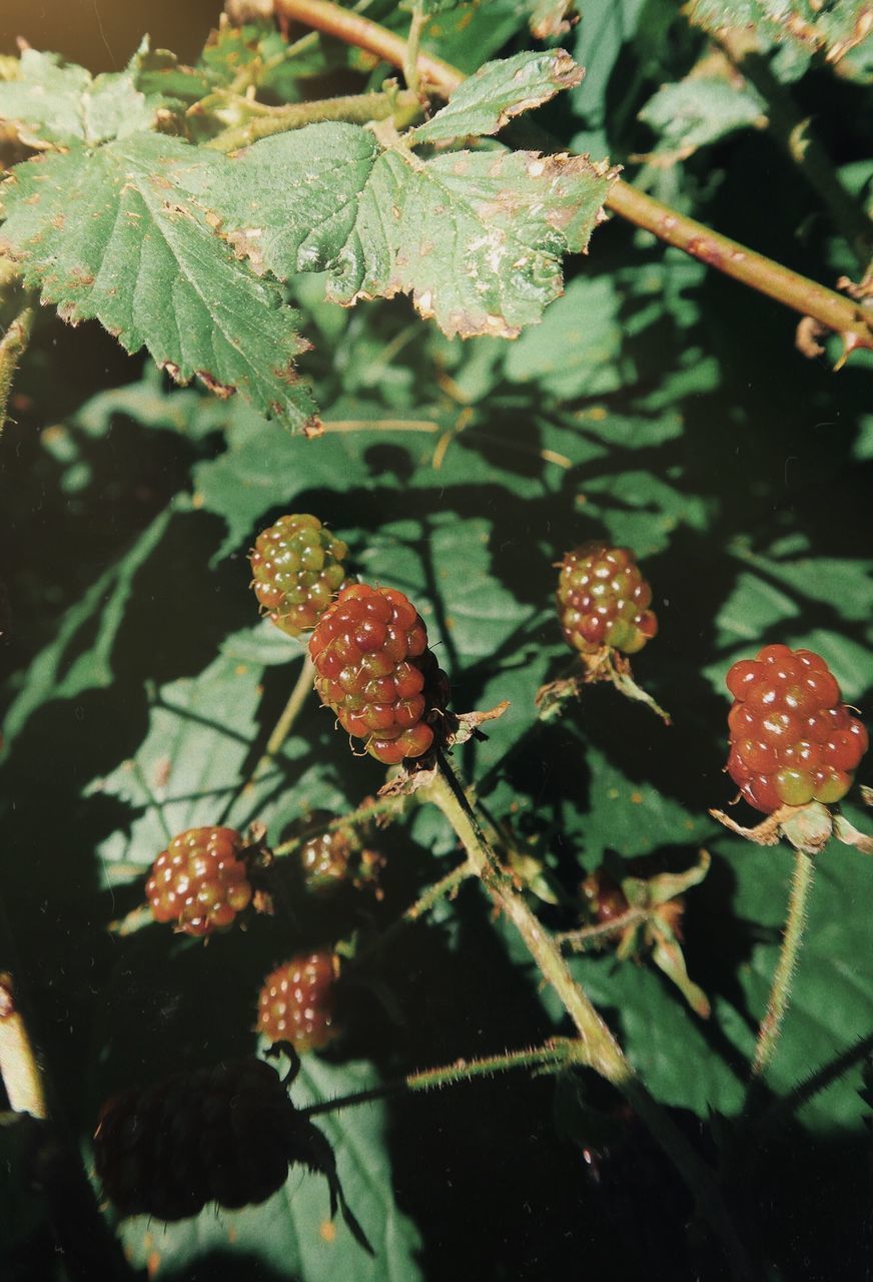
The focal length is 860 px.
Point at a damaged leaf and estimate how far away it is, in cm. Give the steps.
Pixel: (418, 224)
Edge pixels: (226, 201), (588, 240)
Apparent size = √((588 − 226)² + (240 − 201)²) = 364 px
True size ≈ 4.1 cm
Distance from the camera = focal length × true size ÷ apparent size = 860 × 4.1 ÷ 364 = 9.7 cm
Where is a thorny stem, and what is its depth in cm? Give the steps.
Pixel: (457, 1074)
Edge pixels: (302, 1109), (575, 1048)
Apparent size = √((575 − 302)² + (1109 − 1048)²) = 280 px
True size ≈ 3.3 cm
Distance from the camera = focal length × true size ÷ apparent size = 860 × 3.3 ÷ 280 = 10.1 cm
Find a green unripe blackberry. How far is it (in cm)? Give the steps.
Pixel: (297, 572)
Edge pixels: (291, 636), (302, 514)
Apparent size = √((302 − 291)² + (636 − 514)²) = 122 px
True size ≈ 1.5 cm
Distance from the camera = focal length × true size ÷ apparent size = 860 × 1.5 ÷ 122 = 10.6 cm
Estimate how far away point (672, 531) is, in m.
0.15
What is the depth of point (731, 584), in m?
0.14
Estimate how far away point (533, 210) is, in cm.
9.7
